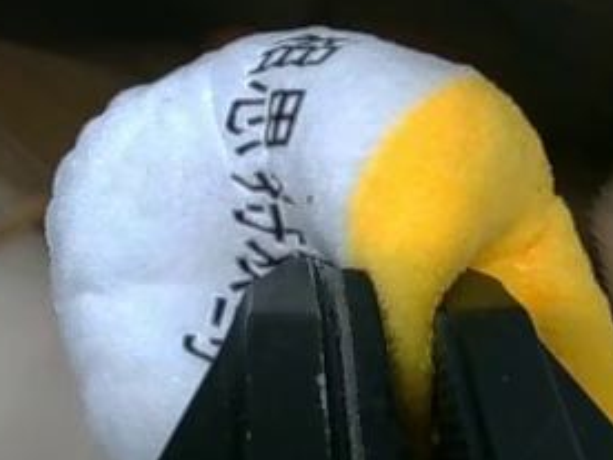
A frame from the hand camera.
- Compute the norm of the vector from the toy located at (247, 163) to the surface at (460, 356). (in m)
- 0.044 m
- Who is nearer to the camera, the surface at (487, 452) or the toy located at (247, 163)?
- the surface at (487, 452)
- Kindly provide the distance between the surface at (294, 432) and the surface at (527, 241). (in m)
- 0.042 m
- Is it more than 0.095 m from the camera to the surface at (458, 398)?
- nope
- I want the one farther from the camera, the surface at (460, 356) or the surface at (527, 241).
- the surface at (527, 241)
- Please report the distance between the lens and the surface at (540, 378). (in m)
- 0.071 m
